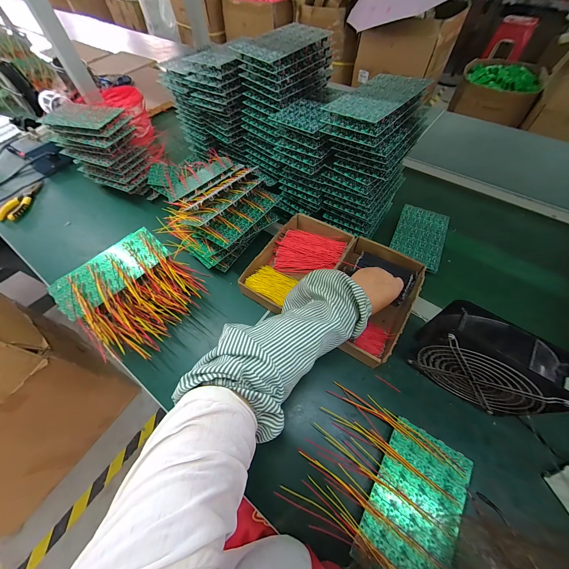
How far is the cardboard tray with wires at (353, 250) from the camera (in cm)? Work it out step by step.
Edge pixels: (265, 245), (406, 324)
True size ≈ 33.1 cm
Size in pixels = √((406 − 265)² + (324 − 245)²) = 162 px
Focal length ≈ 240 px
Distance = focal length × true size / size in pixels = 240 × 33.1 / 162 = 49.0 cm
